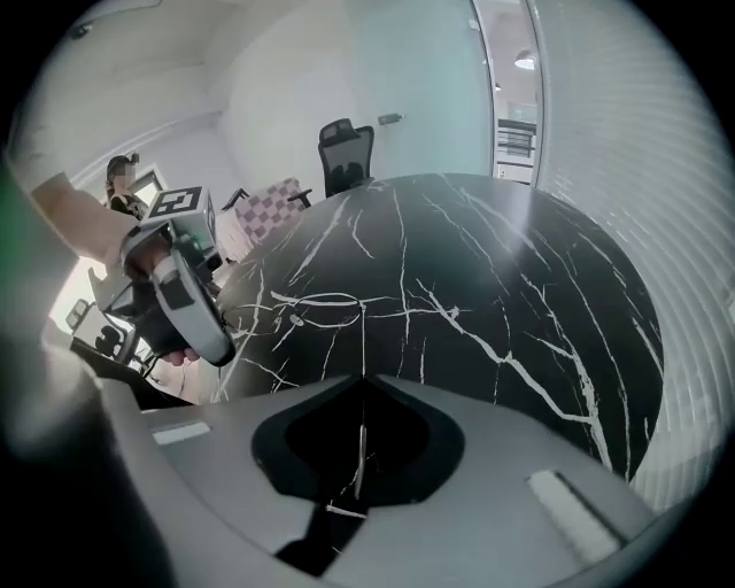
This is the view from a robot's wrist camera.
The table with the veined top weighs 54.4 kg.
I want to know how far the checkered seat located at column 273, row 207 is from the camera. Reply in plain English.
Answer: The checkered seat located at column 273, row 207 sits about 118.1 centimetres away.
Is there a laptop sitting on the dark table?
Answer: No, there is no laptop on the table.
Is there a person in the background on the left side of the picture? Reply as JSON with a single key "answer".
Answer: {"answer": "yes"}
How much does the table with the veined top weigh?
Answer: 54.4 kg
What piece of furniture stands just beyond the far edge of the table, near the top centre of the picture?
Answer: A black office chair
